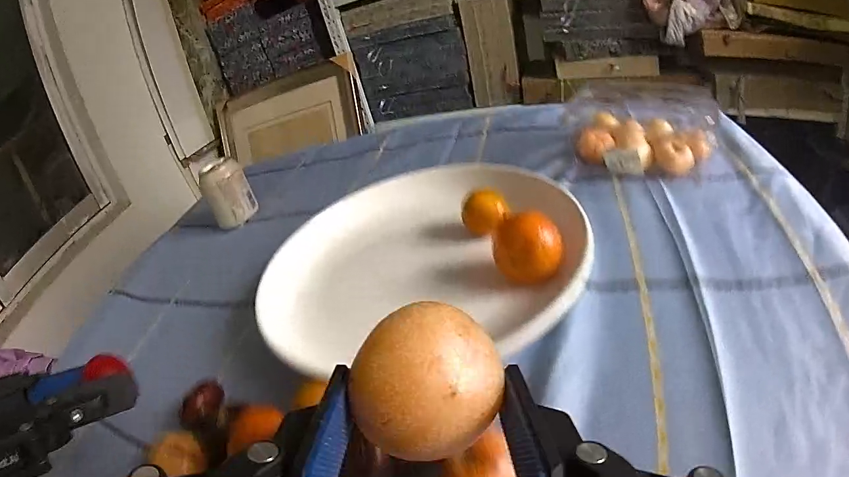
To bring the tan round fruit at <425, 384> over to the white plate at <392, 245>, does the robot need to move it down or up in the image?
up
Is the width of the tan round fruit at <425, 384> under 3 inches?
yes
Suppose the white plate at <392, 245> doesn't move. Would the tan round fruit at <425, 384> have to travel farther from the camera or closer to the camera to reach it?
farther
